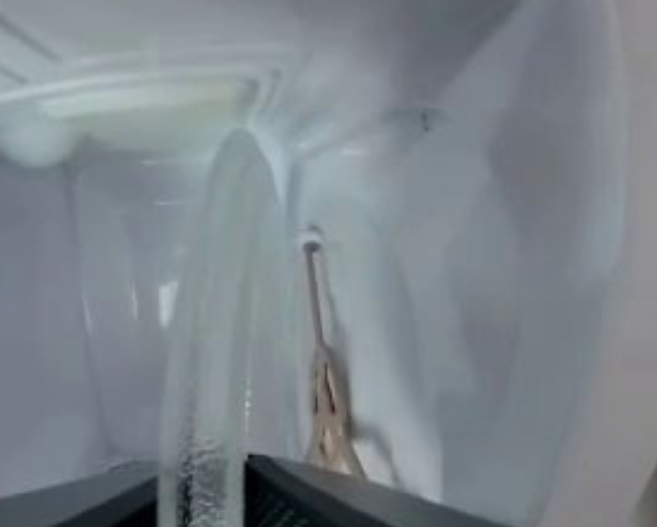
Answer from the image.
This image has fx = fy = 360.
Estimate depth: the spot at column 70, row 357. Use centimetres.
23.8 centimetres
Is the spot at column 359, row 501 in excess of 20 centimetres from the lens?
No
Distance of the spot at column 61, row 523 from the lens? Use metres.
0.049 metres
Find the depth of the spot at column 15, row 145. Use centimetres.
10.6 centimetres
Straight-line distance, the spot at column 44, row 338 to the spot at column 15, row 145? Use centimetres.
16.3 centimetres
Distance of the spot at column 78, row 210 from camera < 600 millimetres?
Yes
